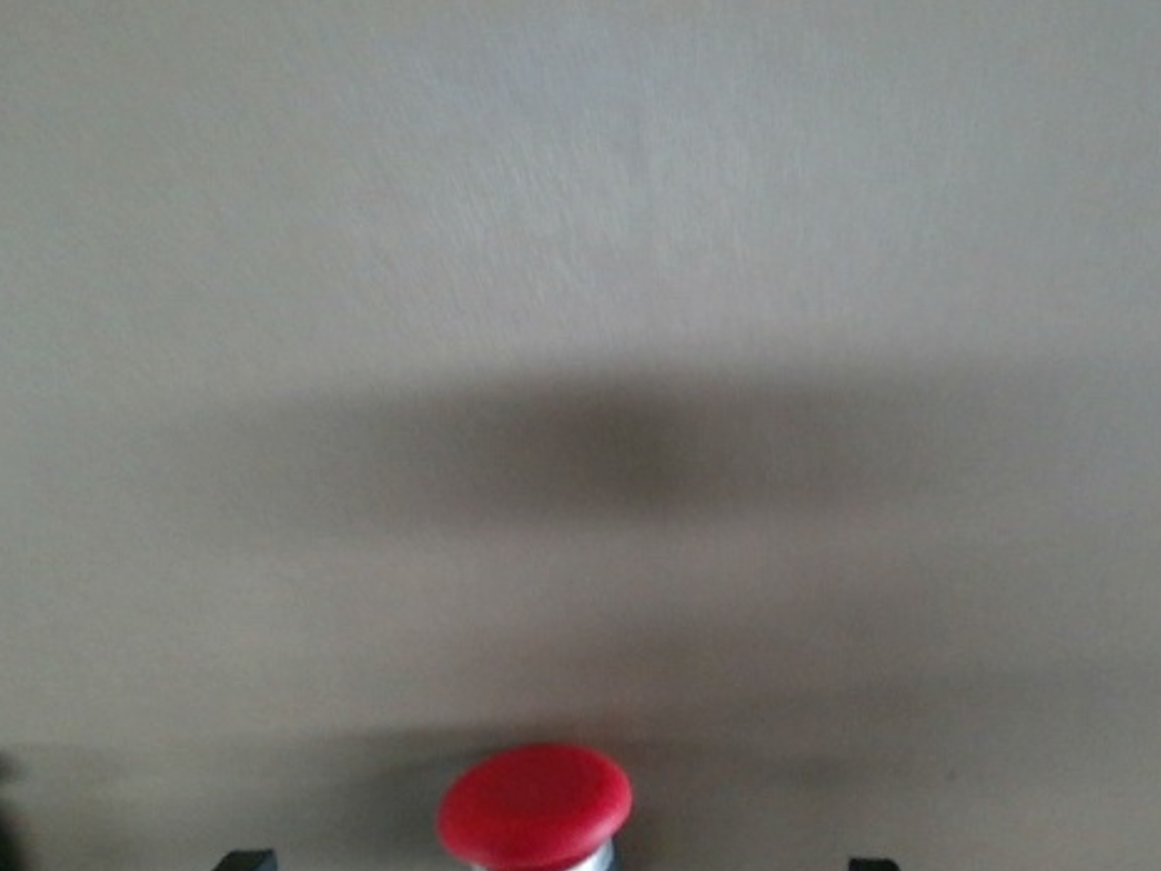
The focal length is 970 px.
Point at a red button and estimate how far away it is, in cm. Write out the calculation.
Pixel: (525, 814)
Opposite edges: (453, 851), (618, 768)
Apparent size = sqrt((618 - 453)^2 + (851 - 768)^2) = 185 px
True size ≈ 3.8 cm
Depth = focal length * true size / apparent size = 970 * 3.8 / 185 = 19.9 cm
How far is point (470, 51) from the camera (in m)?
0.180
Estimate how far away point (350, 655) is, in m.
0.208
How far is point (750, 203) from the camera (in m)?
0.185
